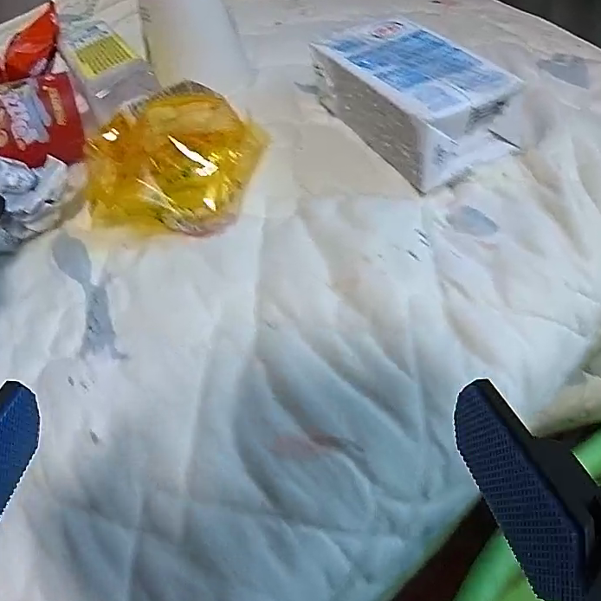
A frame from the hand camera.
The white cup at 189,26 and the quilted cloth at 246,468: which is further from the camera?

That would be the white cup.

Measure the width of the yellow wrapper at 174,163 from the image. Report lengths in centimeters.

Around 8.5 cm, I'd say.

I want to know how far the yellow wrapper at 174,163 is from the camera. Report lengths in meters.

The depth is 0.244 m.

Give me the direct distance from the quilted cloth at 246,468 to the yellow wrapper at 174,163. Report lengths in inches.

Roughly 5.5 in.

